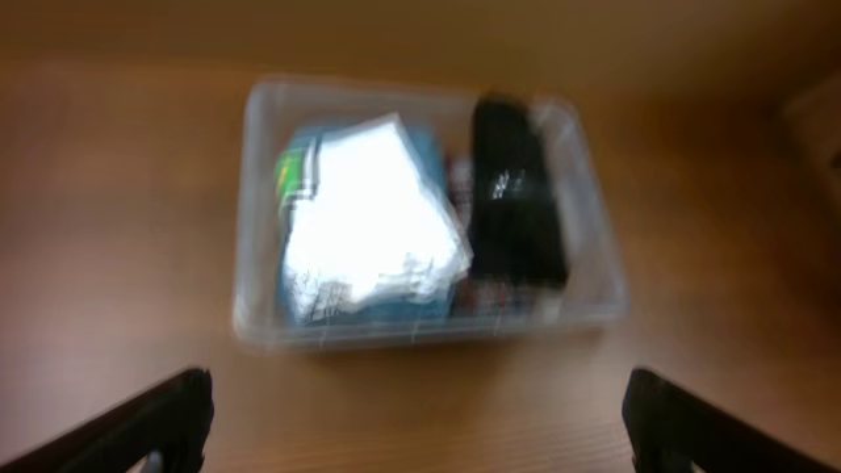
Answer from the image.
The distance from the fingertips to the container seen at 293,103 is 43 cm.
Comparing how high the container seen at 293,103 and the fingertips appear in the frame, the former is higher.
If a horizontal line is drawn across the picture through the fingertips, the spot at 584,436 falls below it.
